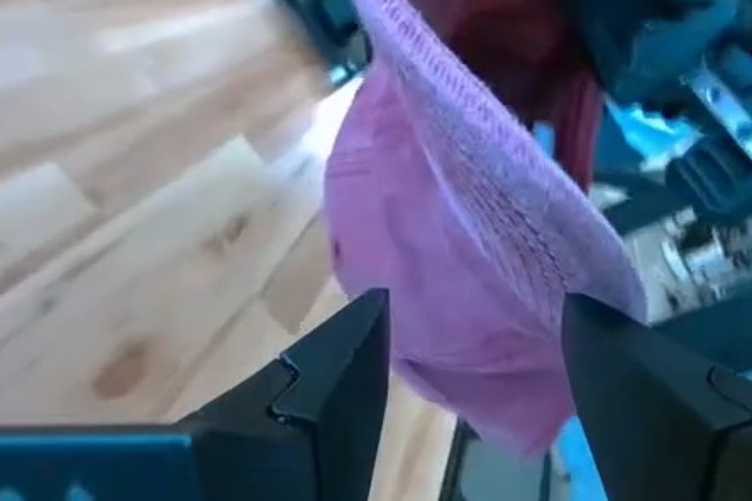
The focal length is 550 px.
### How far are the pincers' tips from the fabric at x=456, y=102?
~4.4cm.

